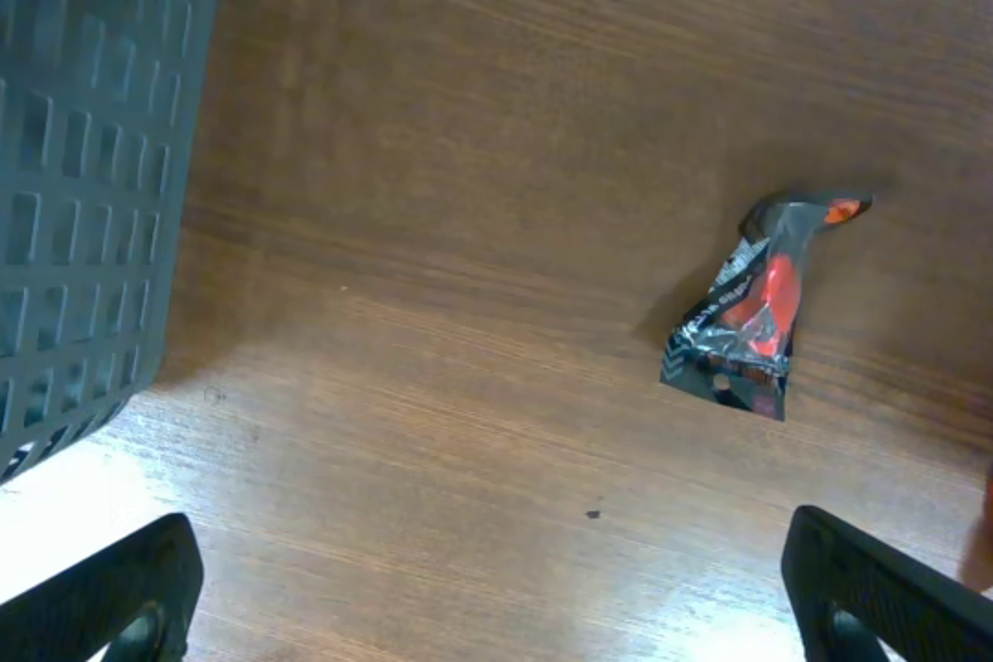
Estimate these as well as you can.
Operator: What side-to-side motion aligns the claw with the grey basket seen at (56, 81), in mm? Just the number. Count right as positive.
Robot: -167
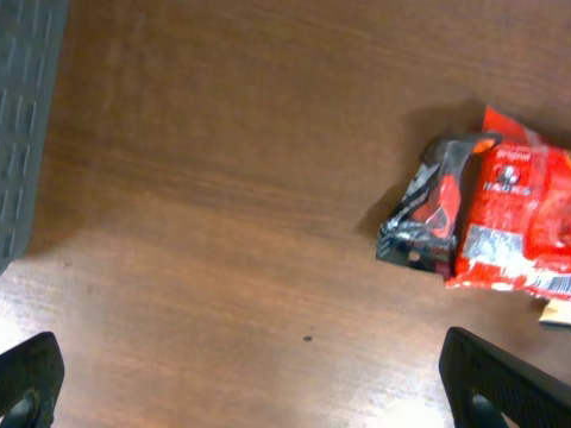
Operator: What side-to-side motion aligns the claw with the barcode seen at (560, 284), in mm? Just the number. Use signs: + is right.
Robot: 265
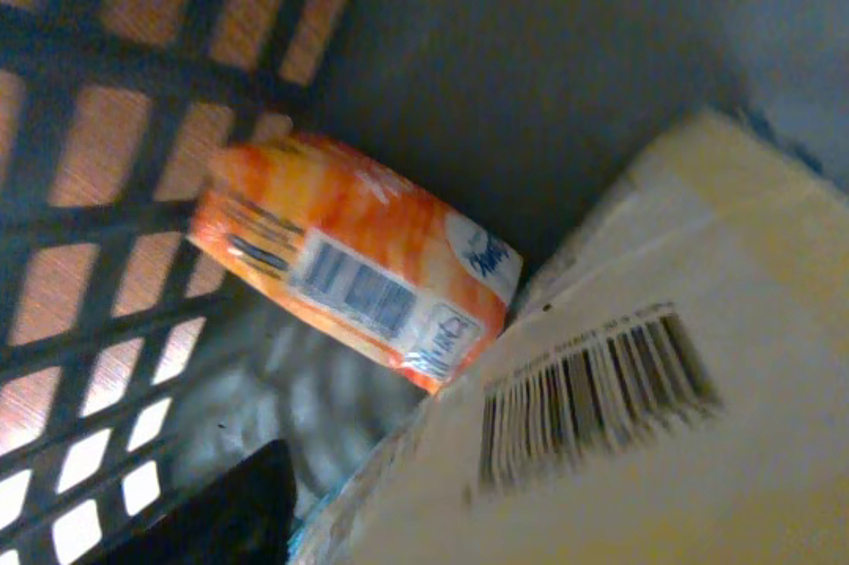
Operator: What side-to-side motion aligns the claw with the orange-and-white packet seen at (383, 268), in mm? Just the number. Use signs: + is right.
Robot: -21
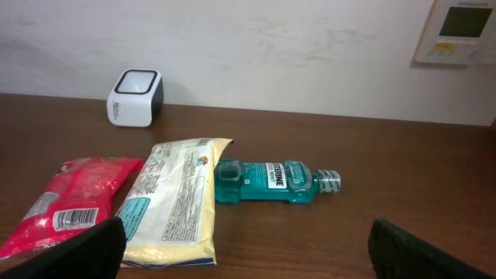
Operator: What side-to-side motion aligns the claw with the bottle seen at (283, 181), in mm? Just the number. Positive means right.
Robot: 48
